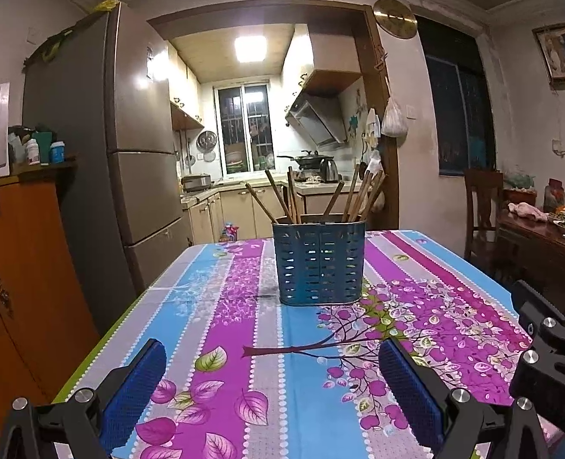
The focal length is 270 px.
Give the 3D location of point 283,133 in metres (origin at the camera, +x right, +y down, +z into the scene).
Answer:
(0.022, -1.371, 3.592)

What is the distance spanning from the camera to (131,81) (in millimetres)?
825

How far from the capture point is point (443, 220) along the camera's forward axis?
5.517ft

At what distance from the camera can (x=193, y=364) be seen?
0.30 meters

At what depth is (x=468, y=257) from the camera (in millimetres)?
1707

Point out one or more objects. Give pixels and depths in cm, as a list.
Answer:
- grey fridge [124,149]: 82.0 cm
- striped floral cloth [227,356]: 32.1 cm
- blue perforated utensil holder [319,262]: 41.7 cm

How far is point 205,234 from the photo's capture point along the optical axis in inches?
86.74

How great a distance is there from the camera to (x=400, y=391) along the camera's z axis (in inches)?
3.20

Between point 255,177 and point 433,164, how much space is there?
8.033ft

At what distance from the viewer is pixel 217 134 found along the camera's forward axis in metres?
3.49

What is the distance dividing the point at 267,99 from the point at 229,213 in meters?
1.78

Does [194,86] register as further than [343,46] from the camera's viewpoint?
Yes

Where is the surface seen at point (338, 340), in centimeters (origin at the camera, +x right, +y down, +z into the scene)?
(7.9, 15.2, 34.0)

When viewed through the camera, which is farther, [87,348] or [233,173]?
[233,173]

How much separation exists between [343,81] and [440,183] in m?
1.11

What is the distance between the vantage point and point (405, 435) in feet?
0.57

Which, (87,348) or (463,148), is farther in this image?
(463,148)

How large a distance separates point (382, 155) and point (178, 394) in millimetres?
1715
